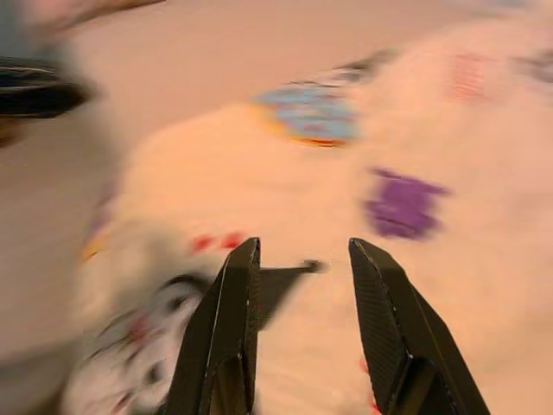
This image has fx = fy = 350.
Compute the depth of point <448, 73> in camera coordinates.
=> Approximately 0.580 meters
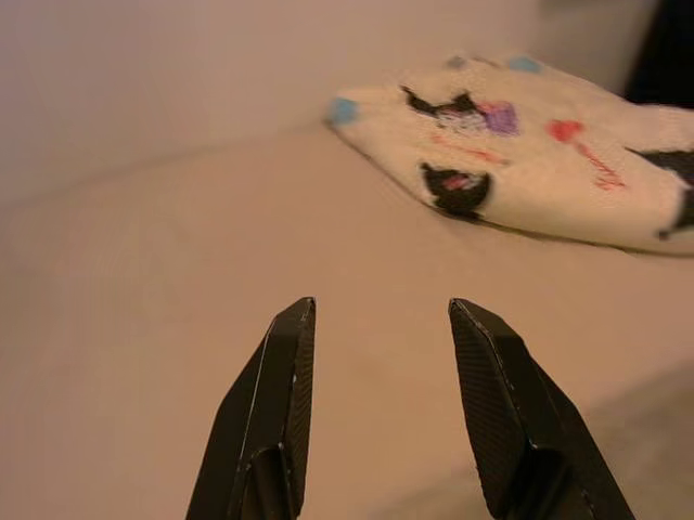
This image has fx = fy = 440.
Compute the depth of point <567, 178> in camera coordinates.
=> Approximately 0.743 meters
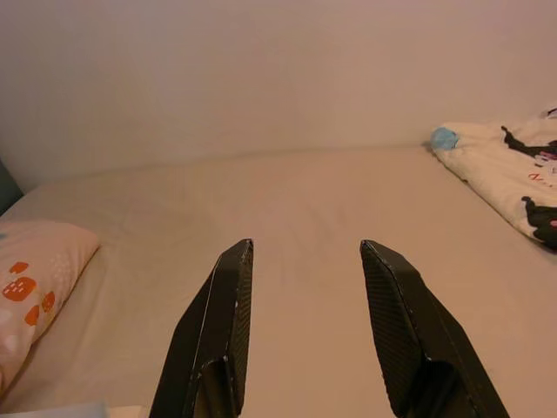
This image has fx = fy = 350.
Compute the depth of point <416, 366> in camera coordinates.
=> Approximately 0.070 meters
